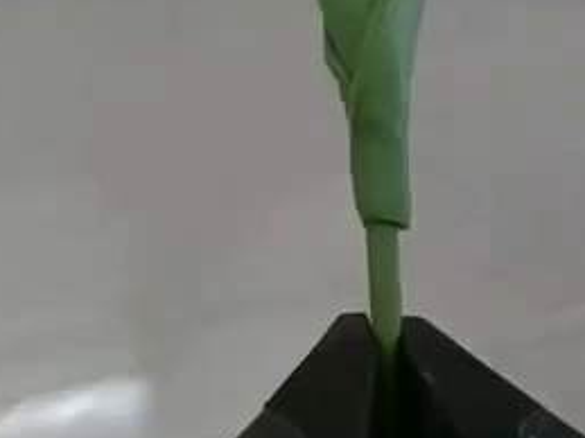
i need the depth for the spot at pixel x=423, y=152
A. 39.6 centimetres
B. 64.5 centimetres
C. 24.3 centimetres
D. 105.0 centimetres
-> C
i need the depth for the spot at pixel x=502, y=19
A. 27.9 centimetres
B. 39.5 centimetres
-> A
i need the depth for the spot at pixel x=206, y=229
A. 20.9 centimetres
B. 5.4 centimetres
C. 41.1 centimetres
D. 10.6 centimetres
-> A
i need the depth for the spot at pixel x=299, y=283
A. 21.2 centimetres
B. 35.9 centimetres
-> A
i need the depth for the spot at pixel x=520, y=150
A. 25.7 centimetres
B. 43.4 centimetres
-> A
